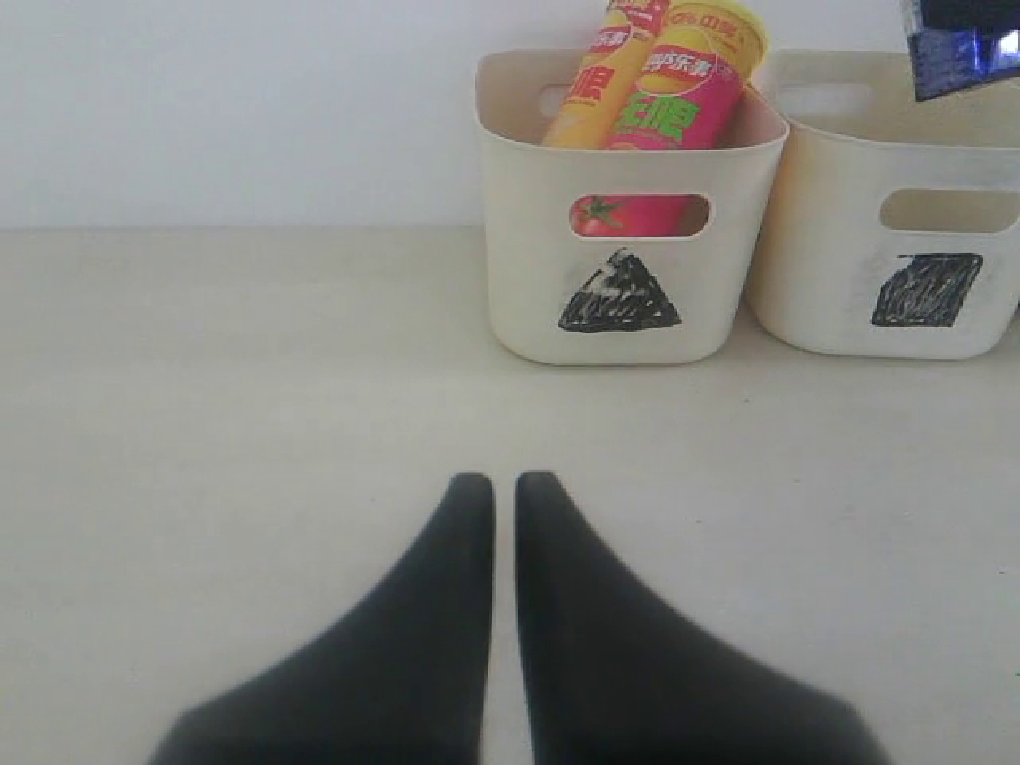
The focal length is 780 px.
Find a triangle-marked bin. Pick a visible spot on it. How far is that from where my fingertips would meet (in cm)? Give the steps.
Where the fingertips would meet: at (517, 556), depth ~ 12.0 cm
Triangle-marked bin: at (576, 298), depth ~ 45.9 cm
Forward = object depth - fingertip depth = 45.9 - 12.0 = 33.9 cm
Right of the fingertips ~ 3.9 cm
Down from the fingertips ~ -6.0 cm
Distance = sqrt(forward**2 + right**2 + down**2) = sqrt(33.9**2 + 3.9**2 + (-6.0)**2) = 34.6 cm
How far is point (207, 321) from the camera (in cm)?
54.0
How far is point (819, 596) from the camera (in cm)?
34.7
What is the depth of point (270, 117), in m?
0.626
